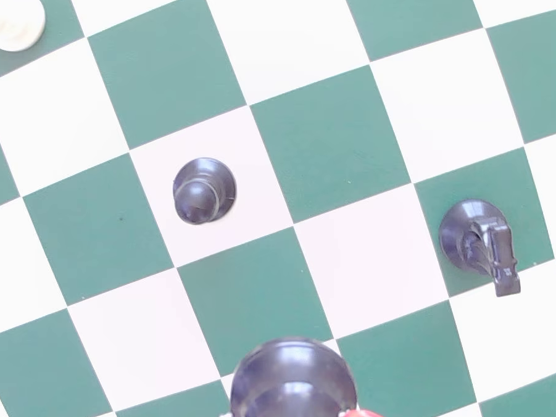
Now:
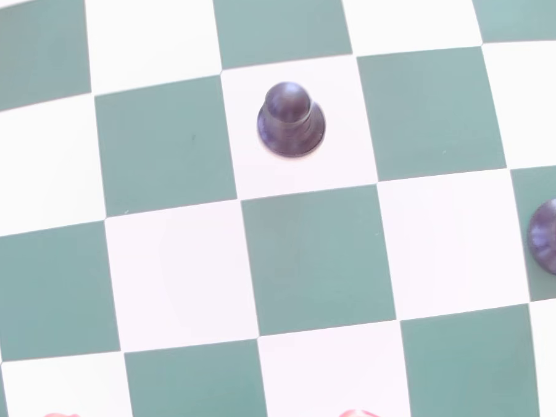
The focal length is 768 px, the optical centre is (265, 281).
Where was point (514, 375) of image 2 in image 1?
[447, 359]
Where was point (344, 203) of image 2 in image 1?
[268, 249]
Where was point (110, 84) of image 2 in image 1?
[33, 182]
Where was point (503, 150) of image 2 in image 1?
[405, 166]
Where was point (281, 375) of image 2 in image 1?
hidden
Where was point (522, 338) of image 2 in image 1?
[448, 329]
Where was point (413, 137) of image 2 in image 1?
[318, 174]
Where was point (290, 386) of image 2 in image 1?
hidden
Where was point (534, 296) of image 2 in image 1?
[452, 292]
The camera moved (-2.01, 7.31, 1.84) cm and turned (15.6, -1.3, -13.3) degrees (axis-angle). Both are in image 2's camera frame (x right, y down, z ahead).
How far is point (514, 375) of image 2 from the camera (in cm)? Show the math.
Match in image 1: (447, 359)
Lens distortion: too large to triangulate
Estimated depth ≈ 19.8 cm
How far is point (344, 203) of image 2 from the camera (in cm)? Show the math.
Match in image 1: (268, 249)
Lens distortion: small
With the camera's turn undone = (268, 249) rotated by (-15.6, 1.3, 13.3) degrees = (268, 463)
Shift in y = 463 - 203 = 260 px
Pixels from centre = 463 - 281 = 182 px
Depth = (focal length · move down - pixels from centre · move ahead) / shift = (768 · 7.31 - 182 · 1.84) / 260 = (5614.08 - 334.88) / 260 = 5279.2 / 260 = 20.3 cm
